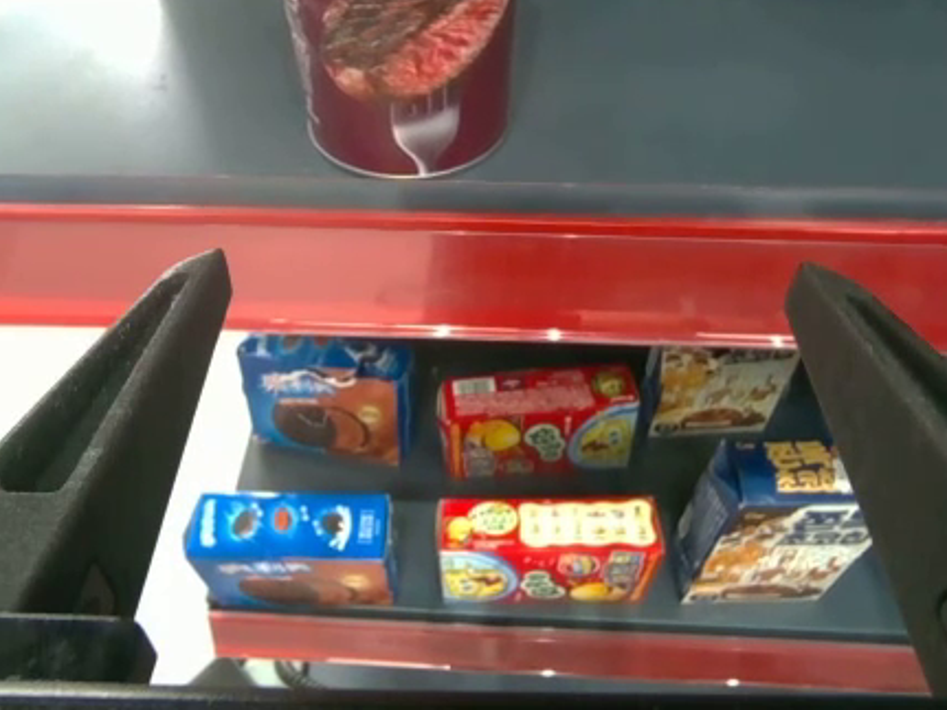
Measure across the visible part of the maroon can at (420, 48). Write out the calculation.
Actual size ≈ 5.9 cm
Endpoints: (295, 48), (510, 48)
Size in pixels = 510 - 295 = 215 px
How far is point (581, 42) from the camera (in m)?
0.26
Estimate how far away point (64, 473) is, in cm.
8.1
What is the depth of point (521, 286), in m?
0.21
